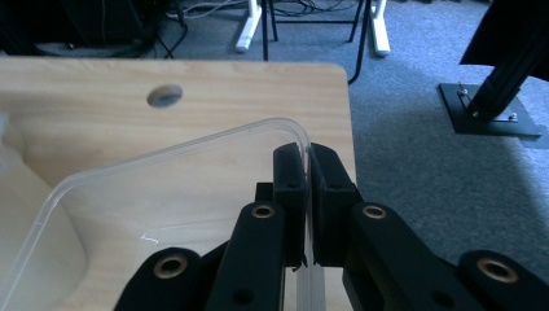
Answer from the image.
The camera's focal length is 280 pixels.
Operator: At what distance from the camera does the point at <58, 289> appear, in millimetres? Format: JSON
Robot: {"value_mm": 231}
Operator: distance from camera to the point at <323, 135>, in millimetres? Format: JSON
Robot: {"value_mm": 329}
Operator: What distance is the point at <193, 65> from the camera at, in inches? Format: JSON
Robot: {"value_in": 17.0}
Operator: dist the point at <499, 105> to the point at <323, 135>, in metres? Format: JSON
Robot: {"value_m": 1.157}
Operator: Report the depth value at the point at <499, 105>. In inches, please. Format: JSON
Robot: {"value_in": 43.6}
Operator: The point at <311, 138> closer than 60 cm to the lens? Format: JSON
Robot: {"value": true}
